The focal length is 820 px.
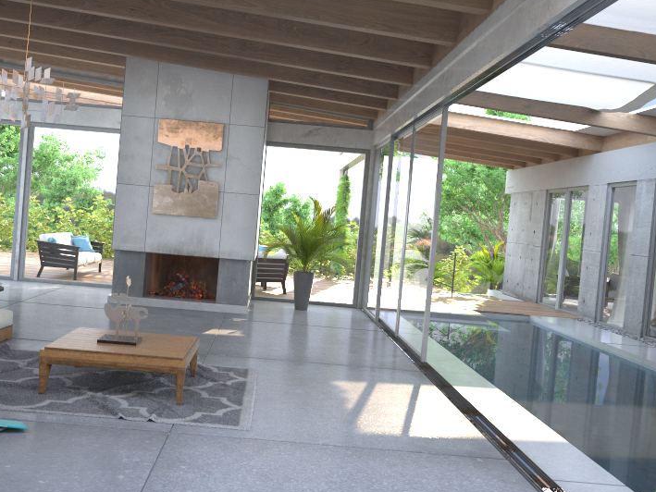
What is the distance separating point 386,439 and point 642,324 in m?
8.81

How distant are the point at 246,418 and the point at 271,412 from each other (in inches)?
13.2

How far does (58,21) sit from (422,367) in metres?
5.86

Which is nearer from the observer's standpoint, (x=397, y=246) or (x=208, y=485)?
(x=208, y=485)

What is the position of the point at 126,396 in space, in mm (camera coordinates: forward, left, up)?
(5957, 1484, -1107)

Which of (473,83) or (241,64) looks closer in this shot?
(473,83)

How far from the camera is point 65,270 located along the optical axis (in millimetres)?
13608

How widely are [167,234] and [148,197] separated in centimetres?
59

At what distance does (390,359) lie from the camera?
885 centimetres

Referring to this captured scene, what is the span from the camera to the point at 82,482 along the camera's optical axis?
13.3ft

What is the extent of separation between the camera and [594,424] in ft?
22.5

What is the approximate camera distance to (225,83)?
11.6 meters

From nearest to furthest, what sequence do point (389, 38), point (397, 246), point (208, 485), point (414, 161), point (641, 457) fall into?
point (208, 485)
point (641, 457)
point (389, 38)
point (414, 161)
point (397, 246)

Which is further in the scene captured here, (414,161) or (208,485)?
(414,161)

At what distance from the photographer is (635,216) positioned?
44.7 feet

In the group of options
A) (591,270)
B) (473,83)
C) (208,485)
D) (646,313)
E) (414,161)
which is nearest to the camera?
(208,485)

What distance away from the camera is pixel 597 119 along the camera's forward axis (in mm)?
12752

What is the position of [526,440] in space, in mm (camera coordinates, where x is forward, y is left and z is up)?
(5847, -1380, -1362)

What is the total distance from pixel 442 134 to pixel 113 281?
216 inches

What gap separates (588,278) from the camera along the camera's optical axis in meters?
15.3

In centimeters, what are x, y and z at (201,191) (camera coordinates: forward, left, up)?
(1155, 180, 77)

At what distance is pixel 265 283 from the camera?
545 inches

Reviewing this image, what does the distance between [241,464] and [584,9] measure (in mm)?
3232
